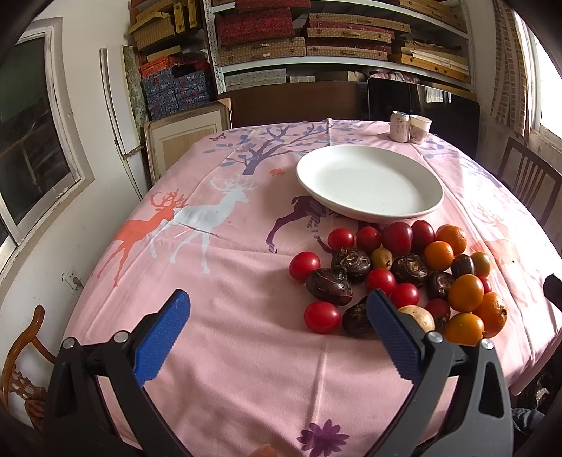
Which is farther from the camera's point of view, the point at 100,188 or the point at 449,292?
the point at 100,188

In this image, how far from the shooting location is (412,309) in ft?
0.478

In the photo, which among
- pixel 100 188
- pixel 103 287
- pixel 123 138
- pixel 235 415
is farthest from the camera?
pixel 123 138

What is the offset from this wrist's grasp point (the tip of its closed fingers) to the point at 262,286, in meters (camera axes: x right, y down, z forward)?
(-0.016, 0.023, 0.091)

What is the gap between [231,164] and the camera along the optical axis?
48.1 centimetres

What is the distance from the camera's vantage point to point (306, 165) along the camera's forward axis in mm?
369

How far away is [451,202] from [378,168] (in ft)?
0.541

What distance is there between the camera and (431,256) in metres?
0.192

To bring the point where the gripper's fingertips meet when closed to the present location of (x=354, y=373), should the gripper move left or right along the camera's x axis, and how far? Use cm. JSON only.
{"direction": "right", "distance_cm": 5.9}

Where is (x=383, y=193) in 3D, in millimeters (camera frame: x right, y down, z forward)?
(176, -63, 326)

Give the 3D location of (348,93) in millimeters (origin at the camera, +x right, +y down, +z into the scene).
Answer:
(435, -852, 1085)

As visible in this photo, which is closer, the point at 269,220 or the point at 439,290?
the point at 439,290

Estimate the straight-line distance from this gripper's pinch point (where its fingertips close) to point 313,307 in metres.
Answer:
0.058

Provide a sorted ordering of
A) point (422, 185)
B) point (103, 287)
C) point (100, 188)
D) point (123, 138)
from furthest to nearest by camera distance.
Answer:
point (123, 138), point (100, 188), point (422, 185), point (103, 287)

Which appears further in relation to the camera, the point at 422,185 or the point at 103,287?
the point at 422,185

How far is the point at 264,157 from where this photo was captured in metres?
0.490

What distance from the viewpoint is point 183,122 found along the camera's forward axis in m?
1.197

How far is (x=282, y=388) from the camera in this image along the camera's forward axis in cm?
13.1

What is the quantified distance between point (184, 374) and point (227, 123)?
1.342 metres

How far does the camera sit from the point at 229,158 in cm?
51.2

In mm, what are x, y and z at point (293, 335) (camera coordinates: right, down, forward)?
(13, 90, 172)

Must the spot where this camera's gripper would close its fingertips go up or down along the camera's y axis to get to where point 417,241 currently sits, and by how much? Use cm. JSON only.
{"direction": "up", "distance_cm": 2.3}

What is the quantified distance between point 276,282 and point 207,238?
12.4 centimetres

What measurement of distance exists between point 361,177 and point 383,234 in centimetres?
18.5

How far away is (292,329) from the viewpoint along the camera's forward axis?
0.580 ft

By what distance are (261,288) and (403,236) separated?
162mm

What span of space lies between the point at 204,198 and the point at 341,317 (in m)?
0.301
